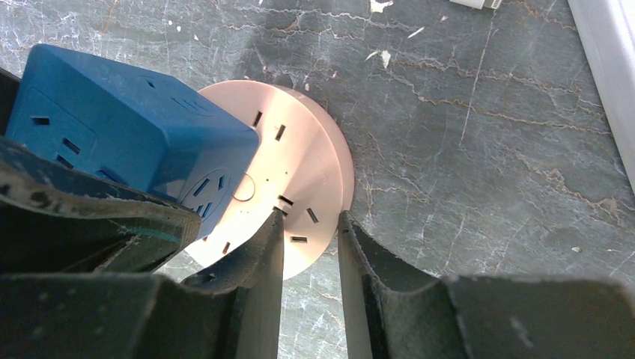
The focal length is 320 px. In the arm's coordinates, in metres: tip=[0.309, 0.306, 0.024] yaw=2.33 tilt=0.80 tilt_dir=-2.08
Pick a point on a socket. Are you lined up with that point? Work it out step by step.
Socket: pixel (300, 183)
Where the gripper would land if it went straight down: (312, 216)
Gap right in the image ≈ -0.005 m
Gap up in the image ≈ 0.015 m
Image right, in the arm's axes = (cos(yaw), sin(yaw)) = (cos(2.33), sin(2.33)) = (-0.688, 0.725)
Image up, in the arm's axes = (-sin(yaw), cos(yaw)) = (-0.725, -0.688)
Move = gap right × image right + gap up × image up = -0.005 × (-0.688, 0.725) + 0.015 × (-0.725, -0.688) = (-0.007, -0.014) m
Target = tip + move = (0.309, 0.306) + (-0.007, -0.014) = (0.302, 0.292) m
Distance to move = √((-0.007)² + (-0.014)²) = 0.016 m
Lined up (within 0.02 m)? 0.016 < 0.02, so yes
